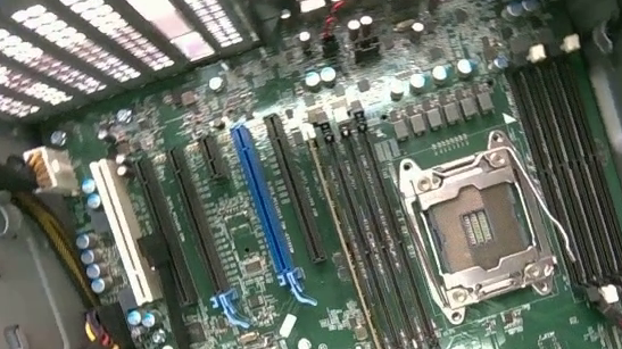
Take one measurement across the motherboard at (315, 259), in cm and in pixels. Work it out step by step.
Actual span ~ 30.6 cm
Edges: (125, 315), (616, 172)
Apparent span = sqrt((616 - 125)**2 + (315 - 172)**2) = 511 px
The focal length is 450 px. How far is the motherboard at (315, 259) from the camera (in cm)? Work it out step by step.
Distance from the camera = focal length * actual span / apparent span = 450 * 30.6 / 511 = 26.9 cm
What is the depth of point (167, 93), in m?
0.266
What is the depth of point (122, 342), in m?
0.253
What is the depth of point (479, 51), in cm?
26.5
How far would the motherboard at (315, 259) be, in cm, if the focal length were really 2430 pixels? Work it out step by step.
Distance from the camera = focal length * actual span / apparent span = 2430 * 30.6 / 511 = 145.5 cm
